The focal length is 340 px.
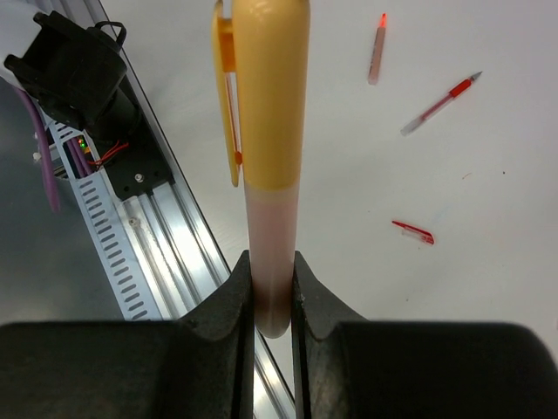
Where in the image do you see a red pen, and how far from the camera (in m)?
(440, 104), 0.428 m

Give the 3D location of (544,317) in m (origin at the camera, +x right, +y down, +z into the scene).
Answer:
(0.293, 0.117, 0.370)

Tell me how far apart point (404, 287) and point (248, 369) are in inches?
13.14

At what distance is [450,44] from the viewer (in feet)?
1.47

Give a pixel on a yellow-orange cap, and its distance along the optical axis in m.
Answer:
(272, 87), 0.067 m

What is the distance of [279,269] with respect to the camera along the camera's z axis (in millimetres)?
105

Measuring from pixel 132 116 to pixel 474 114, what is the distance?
0.42 metres

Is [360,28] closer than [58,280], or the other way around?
[58,280]

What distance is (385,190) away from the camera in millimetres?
406

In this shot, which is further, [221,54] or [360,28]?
[360,28]

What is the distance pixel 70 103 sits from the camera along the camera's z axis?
29.9cm

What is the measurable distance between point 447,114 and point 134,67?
0.41 meters

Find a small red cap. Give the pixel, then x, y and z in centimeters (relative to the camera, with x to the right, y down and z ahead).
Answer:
[411,230], at (15.6, 2.4, 39.4)

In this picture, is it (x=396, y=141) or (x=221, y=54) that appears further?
(x=396, y=141)

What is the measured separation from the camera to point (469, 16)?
0.46 metres

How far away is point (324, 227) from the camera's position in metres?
0.40

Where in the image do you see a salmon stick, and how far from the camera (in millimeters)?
[377, 48], 443 millimeters

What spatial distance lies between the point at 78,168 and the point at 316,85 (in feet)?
1.04

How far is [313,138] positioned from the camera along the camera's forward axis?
1.390 feet

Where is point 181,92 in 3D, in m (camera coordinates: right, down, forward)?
(-0.125, -0.154, 0.443)

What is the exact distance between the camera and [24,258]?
0.40m
